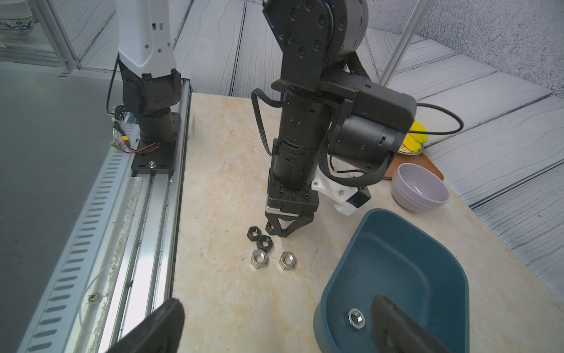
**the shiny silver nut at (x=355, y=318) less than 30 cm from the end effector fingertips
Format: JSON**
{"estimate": true}

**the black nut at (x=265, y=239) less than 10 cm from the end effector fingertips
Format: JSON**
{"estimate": false}

